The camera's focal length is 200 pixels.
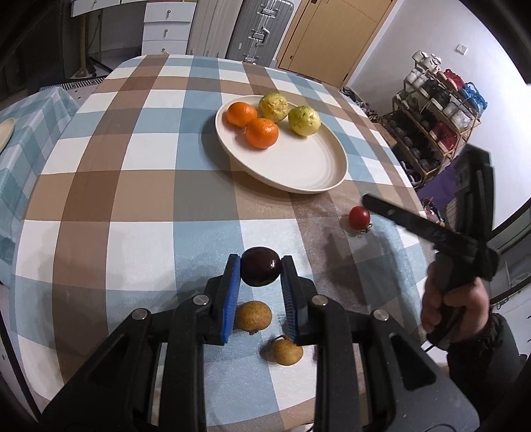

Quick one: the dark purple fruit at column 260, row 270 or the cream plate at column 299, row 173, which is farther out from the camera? the cream plate
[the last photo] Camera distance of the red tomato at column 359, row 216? approximately 0.234 m
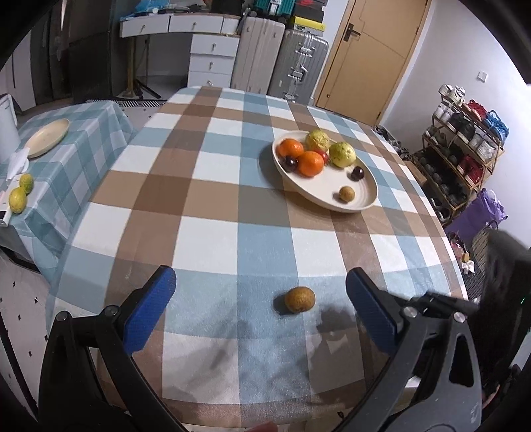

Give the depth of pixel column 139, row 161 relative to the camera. approximately 0.265 m
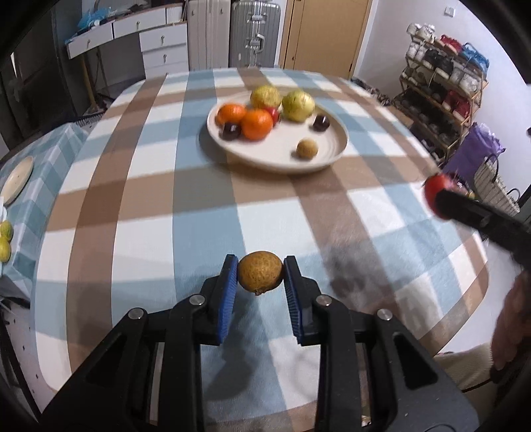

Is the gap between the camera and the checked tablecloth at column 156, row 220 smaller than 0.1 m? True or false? false
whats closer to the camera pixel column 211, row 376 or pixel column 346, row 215 pixel column 211, row 376
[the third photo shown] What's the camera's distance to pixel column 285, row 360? approximately 0.124 m
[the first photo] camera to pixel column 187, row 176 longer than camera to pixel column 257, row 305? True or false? true
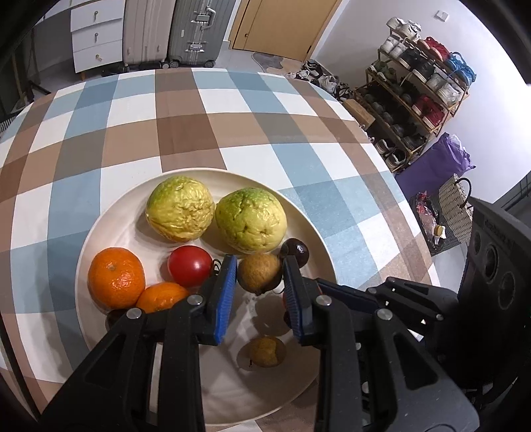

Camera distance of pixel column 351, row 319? approximately 0.070 m
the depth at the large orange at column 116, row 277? approximately 0.094 m
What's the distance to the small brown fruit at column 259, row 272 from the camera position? approximately 0.112 m
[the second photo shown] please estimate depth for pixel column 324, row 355 approximately 0.156 m
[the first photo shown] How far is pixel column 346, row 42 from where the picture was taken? approximately 1.548 m
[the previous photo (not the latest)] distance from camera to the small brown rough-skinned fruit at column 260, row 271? approximately 0.111 m
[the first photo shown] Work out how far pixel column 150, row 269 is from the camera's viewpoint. approximately 0.152 m
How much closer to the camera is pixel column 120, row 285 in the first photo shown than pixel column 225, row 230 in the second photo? 0.094 m
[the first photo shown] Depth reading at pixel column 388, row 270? approximately 0.234 m
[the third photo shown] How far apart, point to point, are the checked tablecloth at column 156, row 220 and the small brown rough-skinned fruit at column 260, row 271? approximately 0.131 m
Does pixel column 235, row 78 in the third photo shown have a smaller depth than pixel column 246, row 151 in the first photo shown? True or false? false
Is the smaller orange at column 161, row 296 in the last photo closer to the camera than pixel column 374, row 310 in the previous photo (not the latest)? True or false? true
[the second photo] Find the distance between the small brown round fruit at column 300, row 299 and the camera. approximately 0.168 m
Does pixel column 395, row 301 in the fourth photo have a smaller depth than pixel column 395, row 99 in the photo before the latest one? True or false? true
